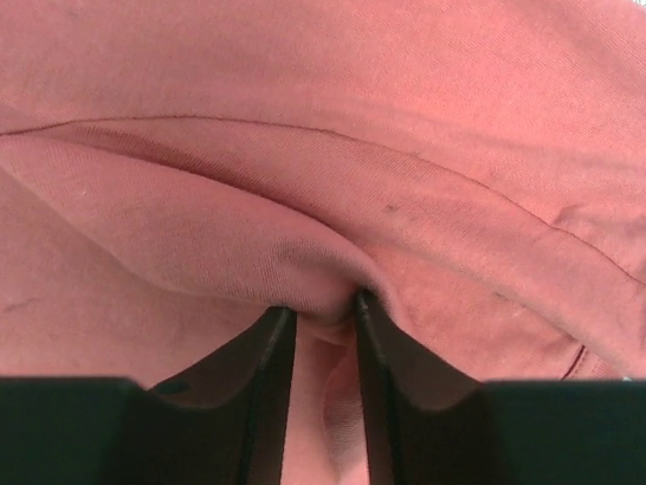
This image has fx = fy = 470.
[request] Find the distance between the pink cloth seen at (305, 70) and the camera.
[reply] About 13.0 cm.
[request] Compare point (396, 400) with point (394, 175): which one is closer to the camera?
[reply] Point (396, 400).
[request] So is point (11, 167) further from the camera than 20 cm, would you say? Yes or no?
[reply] No.
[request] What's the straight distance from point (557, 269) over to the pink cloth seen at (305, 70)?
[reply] About 10.7 cm.
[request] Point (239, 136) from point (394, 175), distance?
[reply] About 4.7 cm.
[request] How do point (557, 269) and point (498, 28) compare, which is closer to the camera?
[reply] Point (498, 28).
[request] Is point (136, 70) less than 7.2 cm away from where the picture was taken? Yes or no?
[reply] No.
